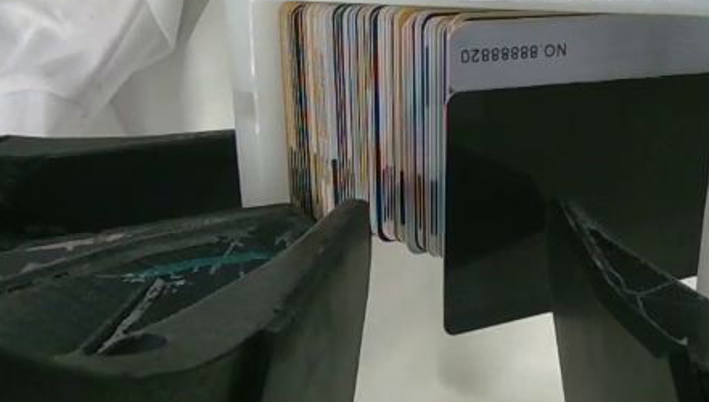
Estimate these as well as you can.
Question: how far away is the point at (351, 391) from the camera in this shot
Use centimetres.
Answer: Roughly 12.3 cm

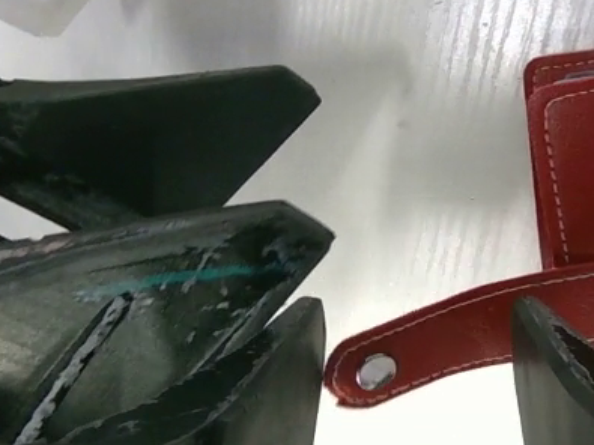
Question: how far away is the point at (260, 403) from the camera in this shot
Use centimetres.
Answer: Roughly 9.3 cm

